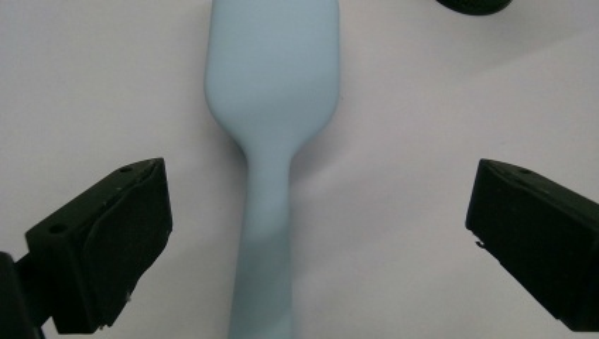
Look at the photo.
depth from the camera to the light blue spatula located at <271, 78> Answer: 6.2 in
